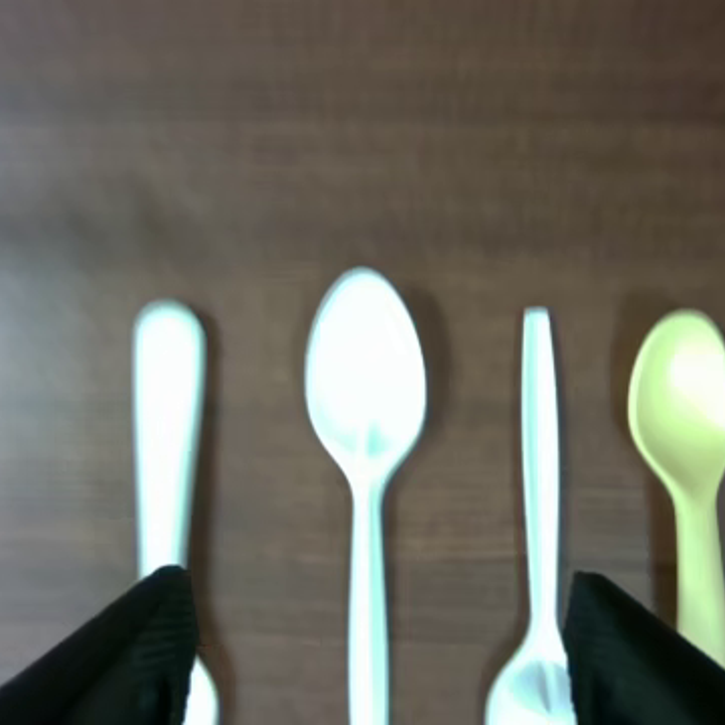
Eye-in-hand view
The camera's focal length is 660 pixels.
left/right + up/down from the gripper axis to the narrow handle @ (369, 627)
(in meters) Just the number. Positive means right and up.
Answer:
(-0.003, -0.097)
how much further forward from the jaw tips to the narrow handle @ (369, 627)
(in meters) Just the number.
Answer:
0.086
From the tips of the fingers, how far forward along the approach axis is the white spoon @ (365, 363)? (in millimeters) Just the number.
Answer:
120
